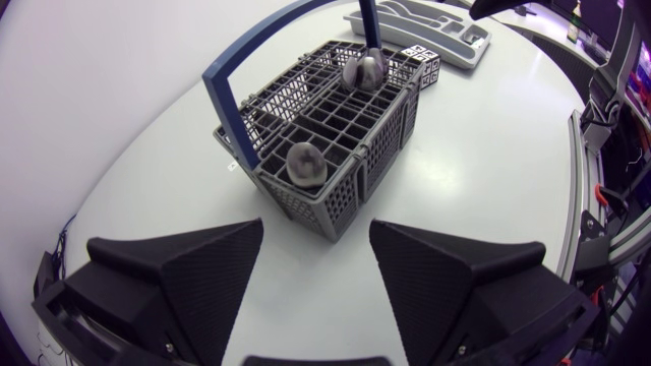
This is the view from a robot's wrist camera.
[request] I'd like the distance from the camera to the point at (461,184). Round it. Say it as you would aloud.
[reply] Twenty-six centimetres
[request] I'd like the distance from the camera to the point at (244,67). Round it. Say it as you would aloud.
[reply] Fifty-six centimetres
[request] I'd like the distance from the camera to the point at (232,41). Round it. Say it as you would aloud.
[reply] Sixty centimetres
